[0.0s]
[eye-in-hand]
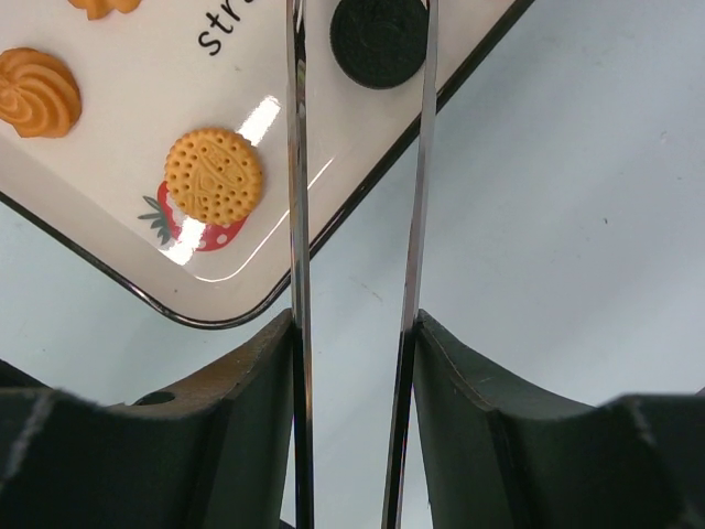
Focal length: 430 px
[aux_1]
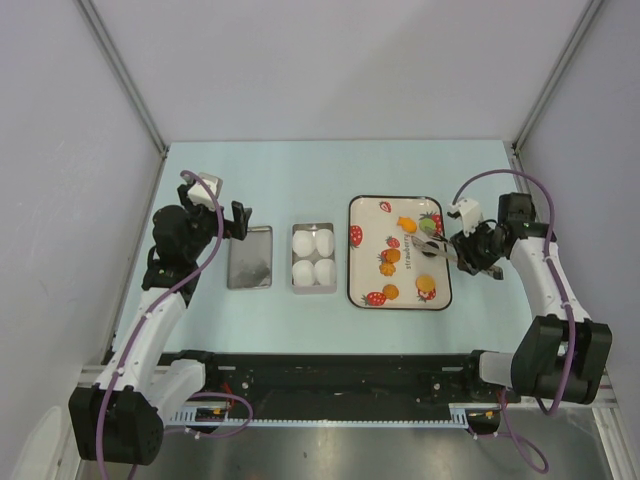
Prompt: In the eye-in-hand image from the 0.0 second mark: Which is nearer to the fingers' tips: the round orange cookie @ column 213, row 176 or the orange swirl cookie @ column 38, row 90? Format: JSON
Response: {"result": "round orange cookie"}

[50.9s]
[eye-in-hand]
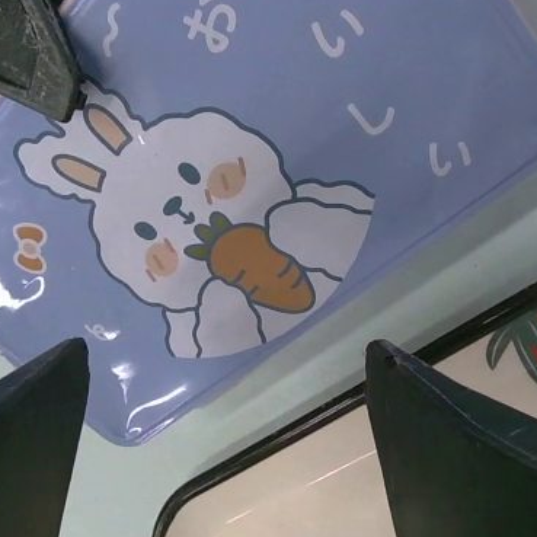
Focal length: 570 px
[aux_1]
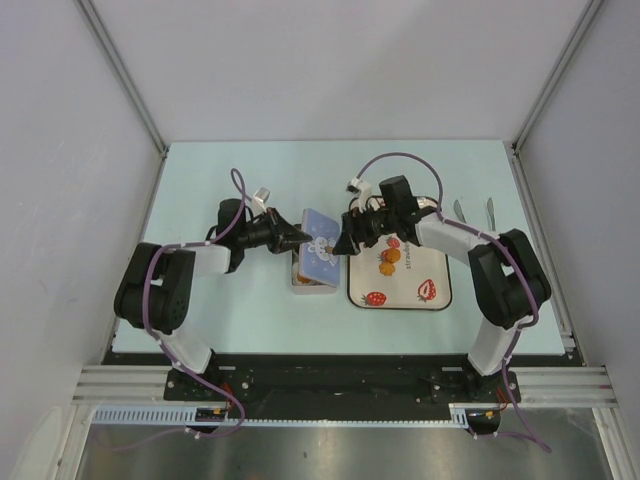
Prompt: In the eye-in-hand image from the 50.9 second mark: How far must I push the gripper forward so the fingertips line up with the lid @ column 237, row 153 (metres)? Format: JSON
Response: {"result_m": 0.047}

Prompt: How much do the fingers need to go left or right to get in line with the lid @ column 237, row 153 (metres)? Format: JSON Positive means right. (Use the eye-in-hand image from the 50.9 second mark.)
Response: {"right_m": 0.004}

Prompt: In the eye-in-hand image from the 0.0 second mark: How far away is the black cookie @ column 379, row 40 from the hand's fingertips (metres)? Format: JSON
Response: {"result_m": 0.133}

